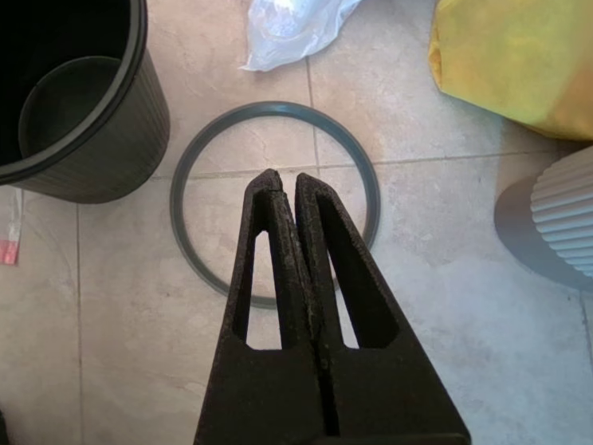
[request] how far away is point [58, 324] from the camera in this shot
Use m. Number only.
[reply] 0.603
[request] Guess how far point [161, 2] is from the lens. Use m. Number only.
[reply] 0.653
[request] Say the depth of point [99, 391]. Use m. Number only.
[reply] 0.598
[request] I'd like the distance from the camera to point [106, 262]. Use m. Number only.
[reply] 0.617
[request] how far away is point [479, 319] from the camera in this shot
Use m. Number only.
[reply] 0.635
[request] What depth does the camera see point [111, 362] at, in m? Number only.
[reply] 0.603
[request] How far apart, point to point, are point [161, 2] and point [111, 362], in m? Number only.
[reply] 0.467
